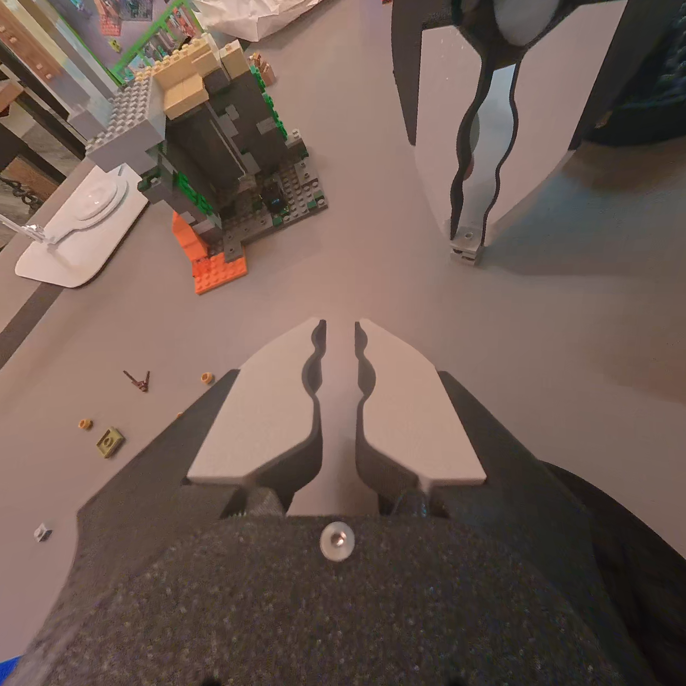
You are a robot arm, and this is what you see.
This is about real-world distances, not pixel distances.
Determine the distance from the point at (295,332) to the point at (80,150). Best guess: 2101 millimetres.
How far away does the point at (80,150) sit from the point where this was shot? The camera is 1451 millimetres from the point at (80,150).
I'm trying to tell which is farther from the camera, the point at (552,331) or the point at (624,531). Looks like the point at (552,331).
